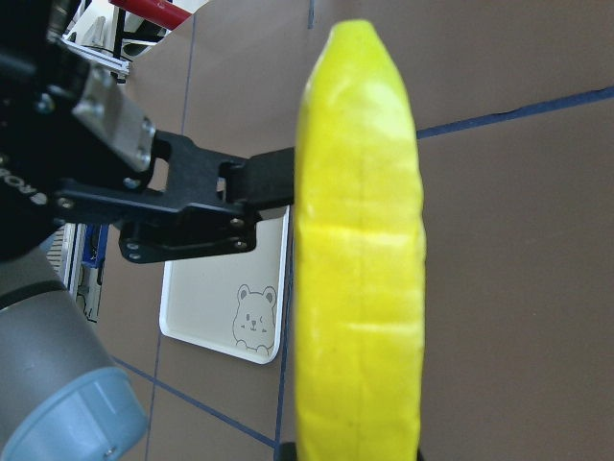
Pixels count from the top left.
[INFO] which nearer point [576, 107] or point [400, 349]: point [400, 349]
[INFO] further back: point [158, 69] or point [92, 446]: point [158, 69]
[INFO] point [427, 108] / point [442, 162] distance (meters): 0.069
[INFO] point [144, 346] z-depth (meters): 0.951
